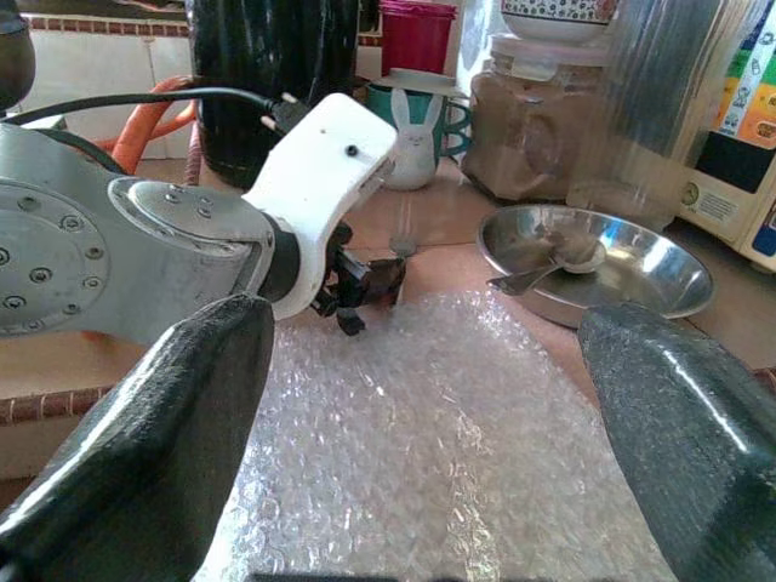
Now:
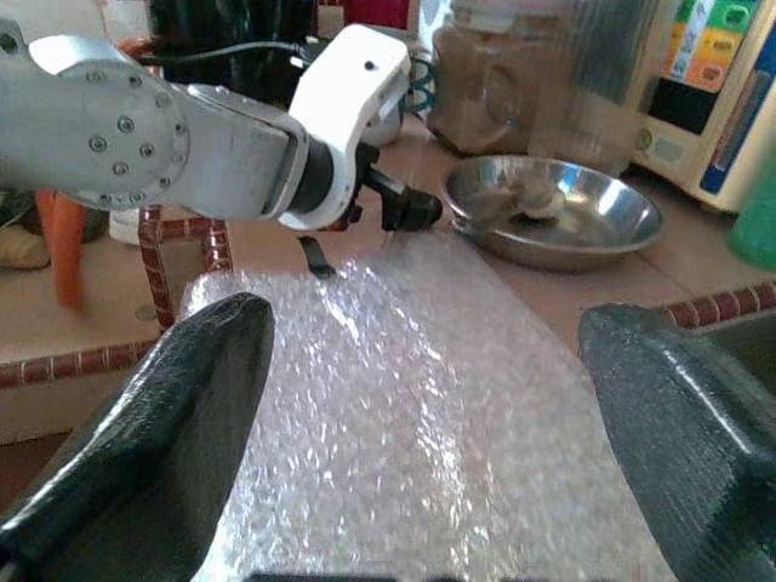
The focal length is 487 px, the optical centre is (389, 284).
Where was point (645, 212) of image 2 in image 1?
[695, 275]
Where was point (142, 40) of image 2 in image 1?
[184, 79]
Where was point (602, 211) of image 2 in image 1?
[646, 269]
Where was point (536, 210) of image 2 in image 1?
[576, 265]
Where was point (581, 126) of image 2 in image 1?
[624, 177]
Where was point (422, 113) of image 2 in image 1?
[458, 157]
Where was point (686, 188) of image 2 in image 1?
[737, 247]
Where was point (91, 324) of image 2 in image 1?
[114, 358]
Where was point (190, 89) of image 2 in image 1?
moved
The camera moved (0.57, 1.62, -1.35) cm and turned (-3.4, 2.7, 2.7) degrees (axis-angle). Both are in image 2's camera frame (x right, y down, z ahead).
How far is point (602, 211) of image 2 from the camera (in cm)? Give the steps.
Same point in image 1: (646, 269)
Lens distortion: small
Corrected for the turn = (646, 269) rotated by (3.4, -2.7, -2.7) degrees = (617, 229)
Parallax in y = 229 - 211 = 18 px
Pixels from centre = 229 - 284 = -55 px
Depth = (focal length * move down - pixels from centre * move ahead) / parallax = (487 * 1.62 - (-55) * (-1.35)) / 18 = (788.94 - 74.25) / 18 = 714.69 / 18 = 39.7 cm
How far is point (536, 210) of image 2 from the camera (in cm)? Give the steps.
Same point in image 1: (576, 265)
Lens distortion: small
Corrected for the turn = (576, 265) rotated by (3.4, -2.7, -2.7) degrees = (549, 228)
Parallax in y = 228 - 210 = 18 px
Pixels from centre = 228 - 284 = -56 px
Depth = (focal length * move down - pixels from centre * move ahead) / parallax = (487 * 1.62 - (-56) * (-1.35)) / 18 = (788.94 - 75.6) / 18 = 713.34 / 18 = 39.6 cm
